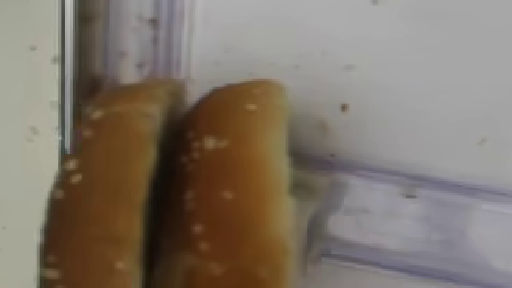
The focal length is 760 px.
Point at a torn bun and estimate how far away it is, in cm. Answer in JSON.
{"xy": [221, 280], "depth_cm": 16.4}
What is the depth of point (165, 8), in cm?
23.4
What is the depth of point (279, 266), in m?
0.16
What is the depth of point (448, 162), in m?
0.23
